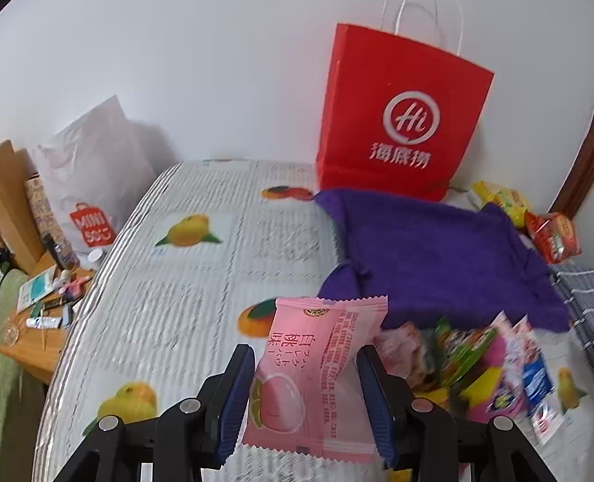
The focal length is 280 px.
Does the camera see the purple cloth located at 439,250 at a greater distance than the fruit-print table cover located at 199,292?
Yes
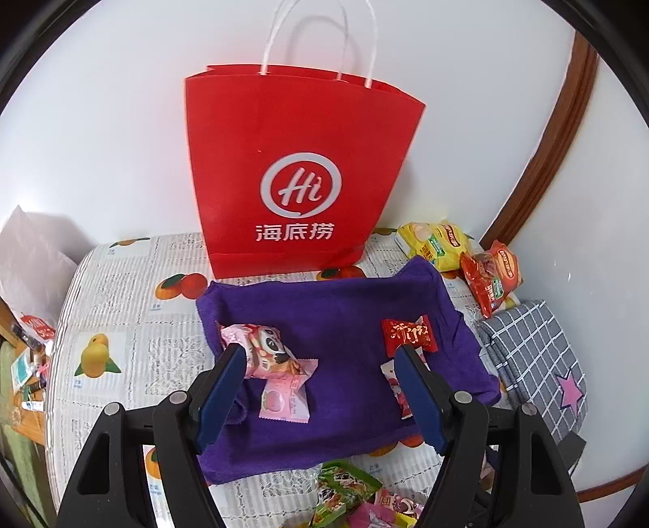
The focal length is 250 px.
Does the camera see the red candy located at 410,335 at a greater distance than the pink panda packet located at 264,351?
Yes
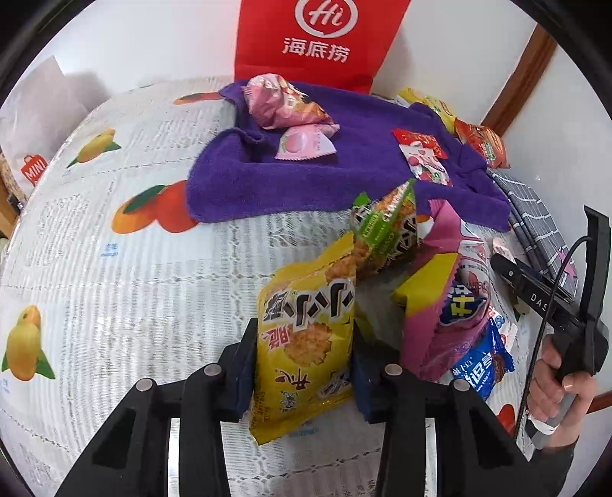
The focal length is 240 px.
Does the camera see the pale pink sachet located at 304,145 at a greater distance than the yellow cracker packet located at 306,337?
Yes
